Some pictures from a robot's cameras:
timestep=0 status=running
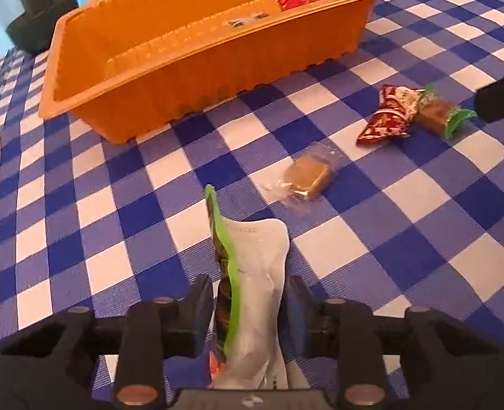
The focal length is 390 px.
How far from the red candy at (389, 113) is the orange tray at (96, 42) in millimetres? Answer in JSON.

{"result_mm": 314}

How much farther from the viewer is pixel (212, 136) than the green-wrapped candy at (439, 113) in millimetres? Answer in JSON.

{"result_mm": 52}

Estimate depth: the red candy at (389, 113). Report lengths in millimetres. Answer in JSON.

{"result_mm": 216}

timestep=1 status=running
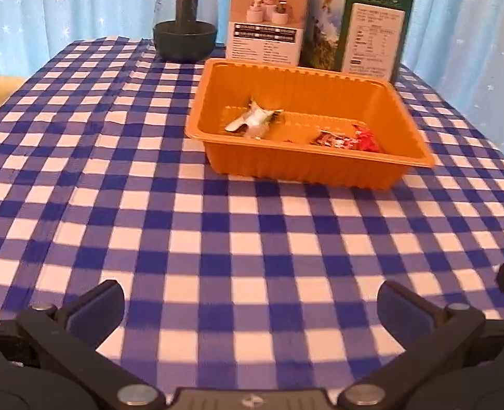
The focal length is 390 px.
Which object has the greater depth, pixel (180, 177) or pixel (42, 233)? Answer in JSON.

{"result": "pixel (180, 177)"}

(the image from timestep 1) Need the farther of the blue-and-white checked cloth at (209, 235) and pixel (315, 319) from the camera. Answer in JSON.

{"result": "blue-and-white checked cloth at (209, 235)"}

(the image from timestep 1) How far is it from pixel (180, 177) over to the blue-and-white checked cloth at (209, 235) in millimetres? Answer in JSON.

{"result_mm": 95}

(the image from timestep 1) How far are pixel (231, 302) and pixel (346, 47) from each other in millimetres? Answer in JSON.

{"result_mm": 466}

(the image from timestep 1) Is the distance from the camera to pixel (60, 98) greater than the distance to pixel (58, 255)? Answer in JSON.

{"result": true}

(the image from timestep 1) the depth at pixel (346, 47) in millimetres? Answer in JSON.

{"result_mm": 585}

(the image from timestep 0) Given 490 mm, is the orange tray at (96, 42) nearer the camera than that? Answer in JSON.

{"result": true}

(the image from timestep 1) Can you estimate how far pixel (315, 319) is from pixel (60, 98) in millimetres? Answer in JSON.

{"result_mm": 498}

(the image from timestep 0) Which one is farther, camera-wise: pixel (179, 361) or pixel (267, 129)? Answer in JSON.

{"result": "pixel (267, 129)"}

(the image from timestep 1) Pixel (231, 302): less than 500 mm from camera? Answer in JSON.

{"result": true}

